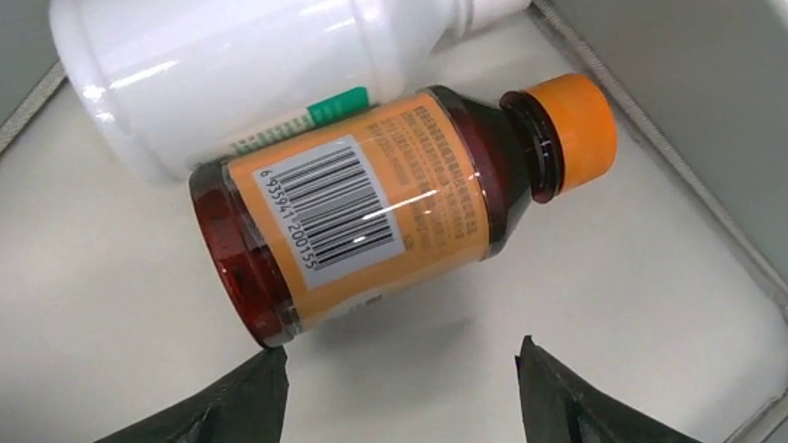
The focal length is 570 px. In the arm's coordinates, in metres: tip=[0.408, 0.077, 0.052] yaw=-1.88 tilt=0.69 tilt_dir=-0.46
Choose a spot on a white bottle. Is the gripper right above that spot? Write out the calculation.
White bottle: at (232, 44)
Where the gripper would land: (393, 331)
Offset right in the picture ≈ -0.035 m
Offset up in the picture ≈ 0.074 m
Picture right, in the arm's axes = (cos(yaw), sin(yaw)) = (cos(-1.88), sin(-1.88)) = (-0.304, -0.953)
Picture up, in the arm's axes = (-sin(yaw), cos(yaw)) = (0.953, -0.304)
Move = offset right · picture right + offset up · picture up = -0.035 · (-0.304, -0.953) + 0.074 · (0.953, -0.304) = (0.081, 0.011) m
Target = tip + move = (0.408, 0.077) + (0.081, 0.011) = (0.489, 0.088) m
Distance to move = √(0.081² + 0.011²) = 0.082 m
Lined up (within 0.02 m)? 0.082 ≥ 0.02, so no
